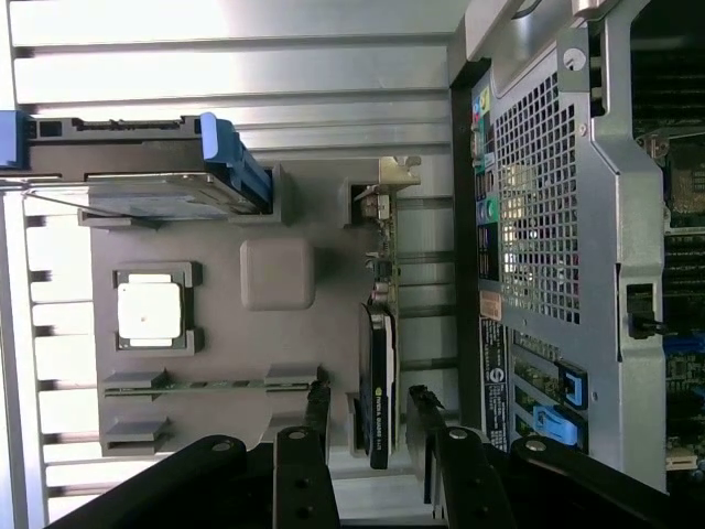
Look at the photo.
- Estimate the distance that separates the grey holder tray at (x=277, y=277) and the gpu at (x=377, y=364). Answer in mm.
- 94 mm
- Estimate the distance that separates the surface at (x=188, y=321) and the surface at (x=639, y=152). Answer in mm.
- 276 mm
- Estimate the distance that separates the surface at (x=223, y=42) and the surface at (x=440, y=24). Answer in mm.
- 158 mm
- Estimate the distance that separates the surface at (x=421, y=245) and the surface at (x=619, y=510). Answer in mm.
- 248 mm
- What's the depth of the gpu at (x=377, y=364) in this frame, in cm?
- 23.9 cm
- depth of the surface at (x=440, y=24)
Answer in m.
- 0.312 m
